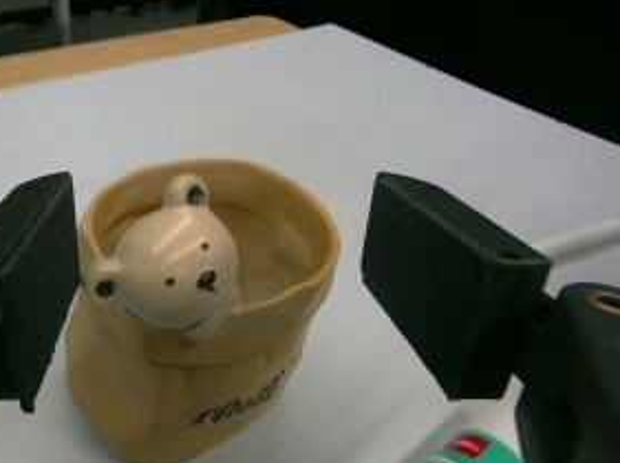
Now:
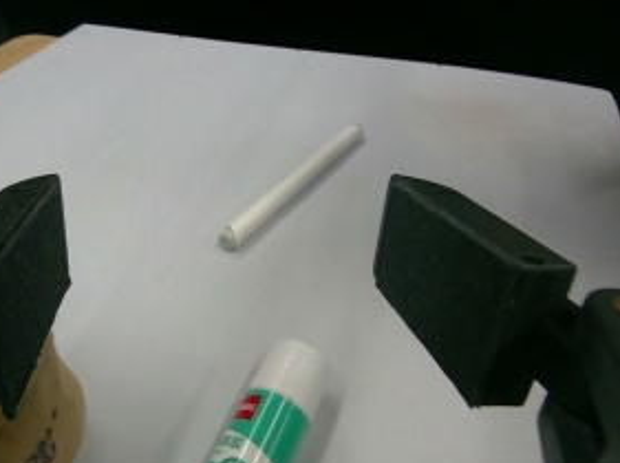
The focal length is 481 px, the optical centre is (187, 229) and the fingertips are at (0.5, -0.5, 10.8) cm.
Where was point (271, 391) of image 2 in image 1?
[498, 440]
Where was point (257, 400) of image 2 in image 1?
[482, 443]
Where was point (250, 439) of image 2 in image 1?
out of view
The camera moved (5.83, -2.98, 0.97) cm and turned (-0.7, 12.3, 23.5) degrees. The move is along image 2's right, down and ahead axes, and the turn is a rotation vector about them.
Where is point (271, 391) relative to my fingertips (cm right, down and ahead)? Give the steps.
Same point in image 1: (498, 440)
Lens distortion: small
With the camera's turn undone = (498, 440) rotated by (0.7, -12.3, -23.5) degrees = (417, 304)
Shift in x = 417 - 271 = 146 px
Pixels from centre = 417 - 187 = 230 px
Depth = (focal length * move right - pixels from centre * move ahead) / shift = (481 * 5.83 - 230 * 0.97) / 146 = (2804.23 - 223.1) / 146 = 2581.13 / 146 = 17.7 cm
Right of the camera = (x - centre x) * depth / focal length = (271 - 187) * 17.7 / 481 = 3.1 cm
Down from the camera = (y - centre y) * depth / focal length = (391 - 229) * 17.7 / 481 = 6.0 cm
From the fingertips = (right, down, depth) - fingertips = (3.1, 6.0, 17.7) - (0.5, -0.5, 10.8) = (2.6, 6.5, 6.9) cm
Between the fingers? no
